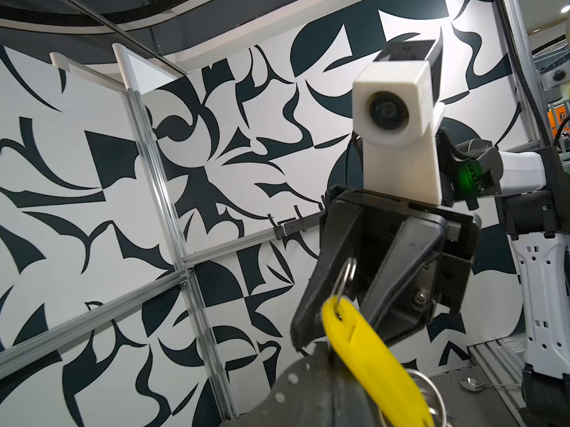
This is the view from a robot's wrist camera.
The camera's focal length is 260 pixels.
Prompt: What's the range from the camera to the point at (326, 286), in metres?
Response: 0.128 m

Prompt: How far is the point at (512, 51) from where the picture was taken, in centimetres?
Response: 54.4 cm

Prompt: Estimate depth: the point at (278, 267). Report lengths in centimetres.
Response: 78.6 cm

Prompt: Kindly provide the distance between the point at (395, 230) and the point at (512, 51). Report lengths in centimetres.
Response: 72.7 cm

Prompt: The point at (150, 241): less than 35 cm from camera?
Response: no

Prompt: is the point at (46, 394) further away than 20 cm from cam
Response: yes

